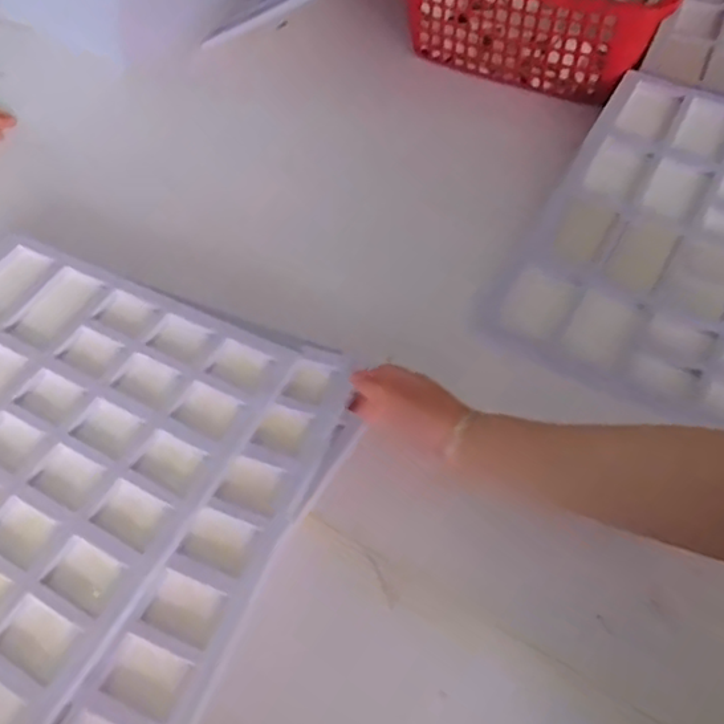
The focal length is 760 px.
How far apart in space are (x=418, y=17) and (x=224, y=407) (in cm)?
63.4

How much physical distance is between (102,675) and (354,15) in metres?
0.85

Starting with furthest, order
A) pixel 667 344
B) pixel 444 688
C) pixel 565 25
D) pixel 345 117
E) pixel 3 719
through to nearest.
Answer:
1. pixel 345 117
2. pixel 565 25
3. pixel 667 344
4. pixel 444 688
5. pixel 3 719

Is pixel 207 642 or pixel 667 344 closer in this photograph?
pixel 207 642

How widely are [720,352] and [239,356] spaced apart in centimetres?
43.9

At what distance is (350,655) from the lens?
1.868 feet

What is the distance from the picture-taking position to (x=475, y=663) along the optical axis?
58.6 cm

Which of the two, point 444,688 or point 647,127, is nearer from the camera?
point 444,688

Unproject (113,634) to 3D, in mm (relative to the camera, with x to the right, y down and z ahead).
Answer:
(-174, 189, 540)

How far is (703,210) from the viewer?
82.3 centimetres

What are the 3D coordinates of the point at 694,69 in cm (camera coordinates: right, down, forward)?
(42.8, -38.0, 100.1)

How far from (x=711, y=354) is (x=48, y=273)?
2.069 ft

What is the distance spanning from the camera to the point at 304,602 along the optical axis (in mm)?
575

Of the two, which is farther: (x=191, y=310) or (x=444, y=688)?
(x=191, y=310)

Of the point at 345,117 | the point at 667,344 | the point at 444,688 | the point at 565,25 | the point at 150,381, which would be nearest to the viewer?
the point at 444,688

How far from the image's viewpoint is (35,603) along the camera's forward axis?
1.778 feet

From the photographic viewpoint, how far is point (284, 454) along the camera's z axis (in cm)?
62.0

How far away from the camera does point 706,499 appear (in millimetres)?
514

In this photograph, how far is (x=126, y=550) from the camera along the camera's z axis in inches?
22.44

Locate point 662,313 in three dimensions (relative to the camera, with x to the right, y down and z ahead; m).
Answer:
(0.283, -0.049, 0.758)

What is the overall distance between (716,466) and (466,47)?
2.218ft

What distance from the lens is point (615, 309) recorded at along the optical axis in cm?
75.7

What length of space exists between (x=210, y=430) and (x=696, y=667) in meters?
0.39
